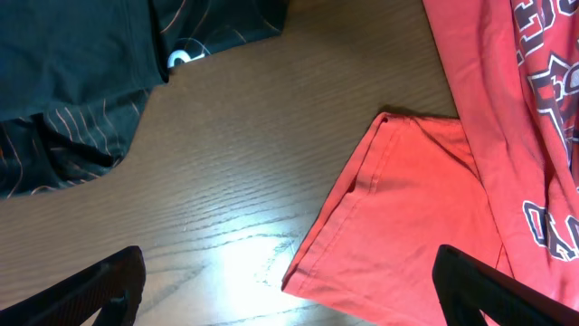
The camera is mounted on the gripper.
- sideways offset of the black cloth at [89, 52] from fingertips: 16 centimeters to the left
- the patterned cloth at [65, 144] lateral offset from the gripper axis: 18 centimeters to the left
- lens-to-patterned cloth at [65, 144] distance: 24 centimeters
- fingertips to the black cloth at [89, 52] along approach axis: 17 centimeters
